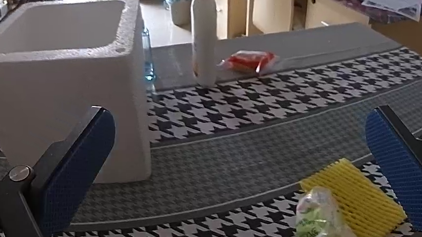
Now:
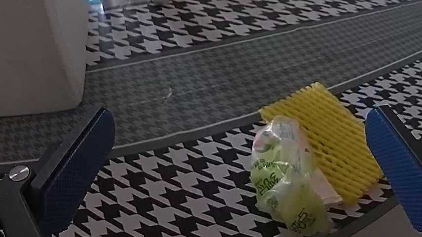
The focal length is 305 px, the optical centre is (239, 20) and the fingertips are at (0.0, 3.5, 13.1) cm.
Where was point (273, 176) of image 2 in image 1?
[314, 230]
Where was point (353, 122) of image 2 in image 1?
[372, 188]
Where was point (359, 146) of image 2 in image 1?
[376, 206]
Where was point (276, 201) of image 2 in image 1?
out of view
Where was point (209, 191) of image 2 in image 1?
out of view
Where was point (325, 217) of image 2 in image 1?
out of view
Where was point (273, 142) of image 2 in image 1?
[313, 206]
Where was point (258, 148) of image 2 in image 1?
[301, 210]
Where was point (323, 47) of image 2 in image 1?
[347, 126]
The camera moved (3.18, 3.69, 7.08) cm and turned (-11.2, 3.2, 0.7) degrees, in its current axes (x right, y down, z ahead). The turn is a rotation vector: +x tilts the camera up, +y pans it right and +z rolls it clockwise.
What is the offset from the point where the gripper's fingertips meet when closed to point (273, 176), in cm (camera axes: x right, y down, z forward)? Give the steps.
In image 1: (314, 230)
Lens distortion: too large to triangulate
Depth by eye ≈ 17.4 cm
Right of the camera ≈ 2.1 cm
Down from the camera ≈ 9.9 cm
From the fingertips = (right, down, depth) − fingertips = (2.1, 9.9, 17.4) − (0.0, 3.5, 13.1) = (2.1, 6.4, 4.3) cm
Between the fingers? no
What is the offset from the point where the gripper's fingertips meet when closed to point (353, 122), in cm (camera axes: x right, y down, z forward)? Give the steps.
In image 1: (372, 188)
Lens distortion: too large to triangulate
Depth by eye ≈ 23.5 cm
Right of the camera ≈ 9.6 cm
Down from the camera ≈ 8.7 cm
From the fingertips = (right, down, depth) − fingertips = (9.6, 8.7, 23.5) − (0.0, 3.5, 13.1) = (9.6, 5.2, 10.4) cm
Between the fingers? no
